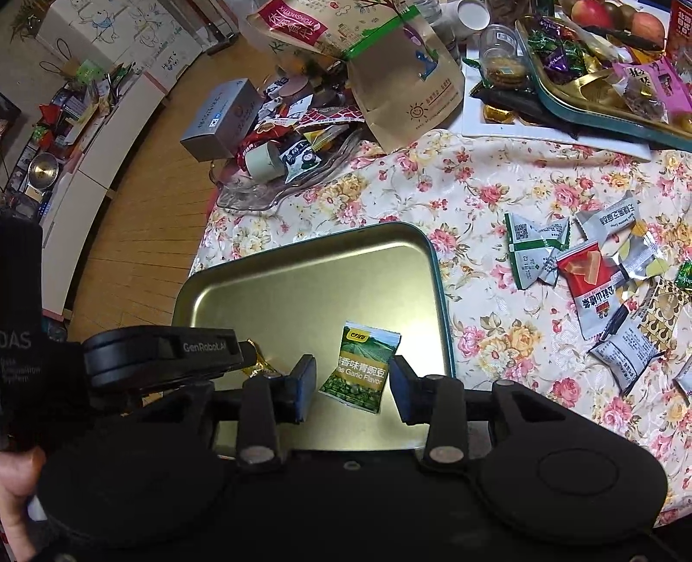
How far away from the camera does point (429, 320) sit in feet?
0.89

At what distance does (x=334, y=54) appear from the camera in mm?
261

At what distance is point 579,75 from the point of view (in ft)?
0.71

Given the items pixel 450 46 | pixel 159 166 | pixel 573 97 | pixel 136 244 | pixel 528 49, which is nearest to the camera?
pixel 573 97

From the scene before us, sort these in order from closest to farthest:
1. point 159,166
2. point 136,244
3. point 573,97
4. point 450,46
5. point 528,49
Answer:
point 573,97
point 528,49
point 450,46
point 136,244
point 159,166

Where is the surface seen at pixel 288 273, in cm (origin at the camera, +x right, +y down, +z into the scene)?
(-7.0, -1.2, 34.0)

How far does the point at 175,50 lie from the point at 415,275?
2.41 m

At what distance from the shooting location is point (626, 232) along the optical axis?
22.2cm

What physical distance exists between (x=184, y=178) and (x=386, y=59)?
3.511 feet

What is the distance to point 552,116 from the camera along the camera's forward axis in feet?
0.84

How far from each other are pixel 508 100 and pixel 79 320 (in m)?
1.75

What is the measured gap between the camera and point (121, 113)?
4.146 feet

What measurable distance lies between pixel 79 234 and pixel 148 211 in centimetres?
57.4

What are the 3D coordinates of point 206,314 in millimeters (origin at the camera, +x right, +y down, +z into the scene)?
(-180, 37, 364)

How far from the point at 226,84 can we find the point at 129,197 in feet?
4.08

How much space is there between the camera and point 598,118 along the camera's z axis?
8.60 inches

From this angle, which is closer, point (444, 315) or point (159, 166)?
point (444, 315)

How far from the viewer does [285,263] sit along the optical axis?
1.120 ft

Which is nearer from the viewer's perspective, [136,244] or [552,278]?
[552,278]

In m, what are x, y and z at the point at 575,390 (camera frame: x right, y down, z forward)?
(0.179, 0.086, 0.205)

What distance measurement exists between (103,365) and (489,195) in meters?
0.32

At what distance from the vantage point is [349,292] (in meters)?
0.31

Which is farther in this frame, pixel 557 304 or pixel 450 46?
pixel 450 46
